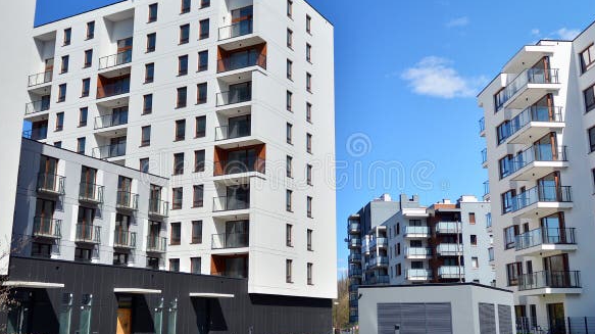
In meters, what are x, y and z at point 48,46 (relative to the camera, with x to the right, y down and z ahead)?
(-24.24, -11.72, 61.69)

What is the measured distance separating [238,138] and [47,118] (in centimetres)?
2197

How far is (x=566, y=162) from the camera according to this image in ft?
152

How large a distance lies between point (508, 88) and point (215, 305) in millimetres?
28839

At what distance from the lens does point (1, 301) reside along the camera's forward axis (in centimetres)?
2615

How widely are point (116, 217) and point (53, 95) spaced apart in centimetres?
1714

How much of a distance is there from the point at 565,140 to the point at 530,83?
4953 millimetres

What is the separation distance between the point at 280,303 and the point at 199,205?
9751 mm

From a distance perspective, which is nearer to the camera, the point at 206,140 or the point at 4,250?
the point at 4,250

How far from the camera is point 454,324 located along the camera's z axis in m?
26.3

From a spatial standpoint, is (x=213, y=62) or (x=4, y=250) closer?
(x=4, y=250)

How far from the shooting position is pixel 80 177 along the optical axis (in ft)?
144

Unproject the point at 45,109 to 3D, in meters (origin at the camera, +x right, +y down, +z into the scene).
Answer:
(-23.44, -5.32, 59.01)

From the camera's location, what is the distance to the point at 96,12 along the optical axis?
56.7 metres

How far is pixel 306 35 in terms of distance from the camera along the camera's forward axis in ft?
186

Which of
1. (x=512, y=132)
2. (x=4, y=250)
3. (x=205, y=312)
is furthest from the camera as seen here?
(x=512, y=132)

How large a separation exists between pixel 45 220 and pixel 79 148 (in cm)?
1488

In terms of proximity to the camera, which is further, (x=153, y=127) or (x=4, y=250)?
(x=153, y=127)

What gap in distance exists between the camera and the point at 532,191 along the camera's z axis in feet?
155

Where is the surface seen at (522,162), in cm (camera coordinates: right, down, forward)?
(1718, -32, 4879)

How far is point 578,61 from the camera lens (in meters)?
47.5

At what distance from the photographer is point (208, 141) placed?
49298 millimetres

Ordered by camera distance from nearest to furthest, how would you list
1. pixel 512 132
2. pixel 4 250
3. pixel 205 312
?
1. pixel 4 250
2. pixel 205 312
3. pixel 512 132
